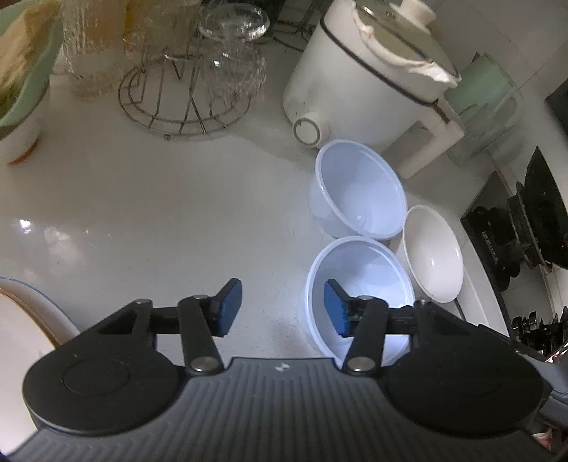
Next: pixel [362, 194] or pixel [408, 123], which is closer to the camera? Answer: Pixel [408, 123].
Tell me the distance from the viewpoint to pixel [421, 93]. Answer: Approximately 22.3 cm.
Depth to pixel [129, 129], please. Answer: Approximately 23.8 cm.
depth of pixel [486, 306] Answer: Approximately 35.7 cm.
What depth would a depth sensor at the camera report for pixel [403, 110]? Answer: Approximately 24.6 cm.
Estimate the camera's range to pixel [157, 53]. Answer: Approximately 24.3 cm.
How far are pixel [362, 194] and pixel [157, 53] from each other? Answer: Approximately 30.6 cm.
